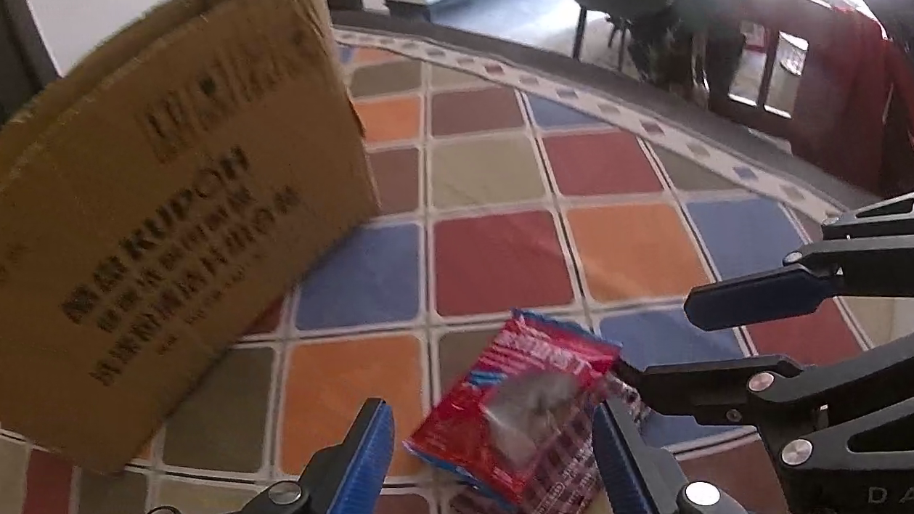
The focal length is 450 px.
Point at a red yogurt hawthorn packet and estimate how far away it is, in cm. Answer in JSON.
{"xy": [512, 418], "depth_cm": 16.5}
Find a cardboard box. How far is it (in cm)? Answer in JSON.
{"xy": [165, 189], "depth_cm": 13.6}
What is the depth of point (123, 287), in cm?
13.6
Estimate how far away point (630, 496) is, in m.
0.079
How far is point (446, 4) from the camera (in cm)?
205.9
